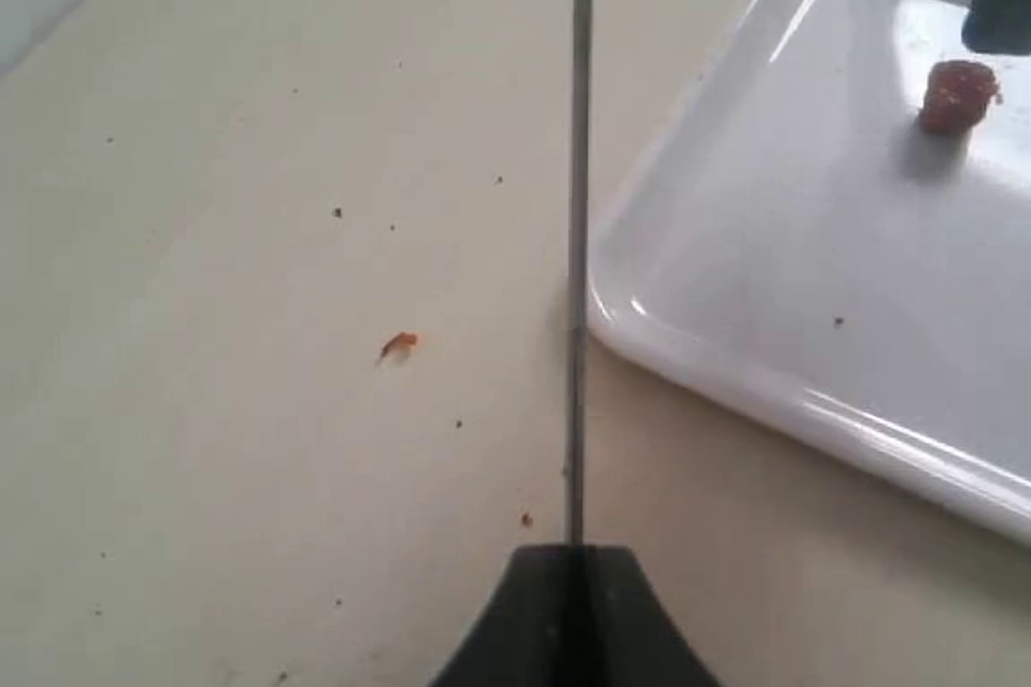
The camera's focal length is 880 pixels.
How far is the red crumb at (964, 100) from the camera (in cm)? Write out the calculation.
Physical span ≈ 1.8 cm
Edges: (927, 90), (987, 107)
Apparent span = √((987 - 927)² + (107 - 90)²) = 62 px
Distance = focal length · physical span / apparent span = 880 · 1.8 / 62 = 25.5 cm
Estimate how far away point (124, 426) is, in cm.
25.9
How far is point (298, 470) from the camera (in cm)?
24.7
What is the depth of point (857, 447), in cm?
22.9
